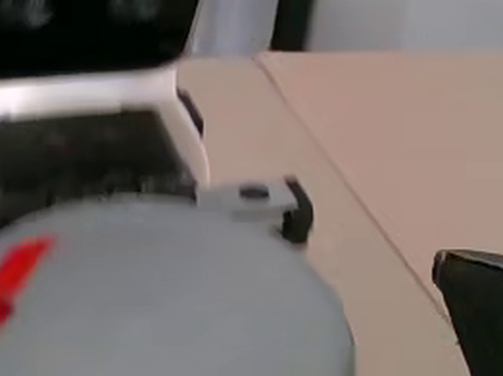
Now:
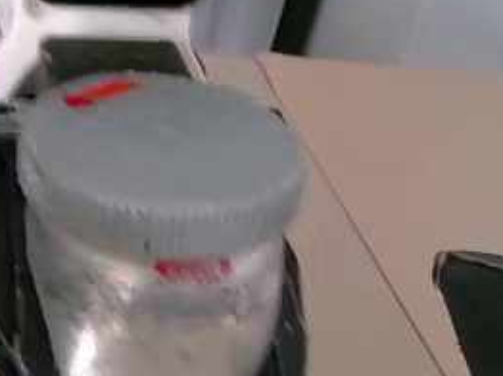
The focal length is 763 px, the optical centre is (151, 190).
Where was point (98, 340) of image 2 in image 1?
out of view
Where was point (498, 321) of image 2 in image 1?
on the gripper
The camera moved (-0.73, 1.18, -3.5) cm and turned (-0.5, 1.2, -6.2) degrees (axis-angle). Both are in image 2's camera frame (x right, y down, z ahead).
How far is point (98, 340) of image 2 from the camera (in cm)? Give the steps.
Same point in image 1: out of view, so can't triangulate
Estimated depth ≈ 11.4 cm
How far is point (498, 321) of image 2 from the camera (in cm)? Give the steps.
Same point in image 1: it moves with the camera, so can't triangulate
Estimated depth ≈ 8.9 cm
